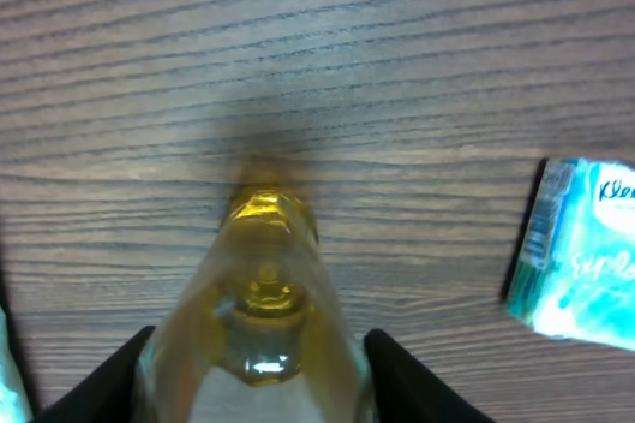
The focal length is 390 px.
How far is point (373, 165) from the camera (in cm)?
17.8
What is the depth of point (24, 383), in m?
0.20
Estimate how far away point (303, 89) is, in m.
0.17
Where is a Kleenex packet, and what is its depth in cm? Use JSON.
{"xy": [591, 273], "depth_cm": 16.1}
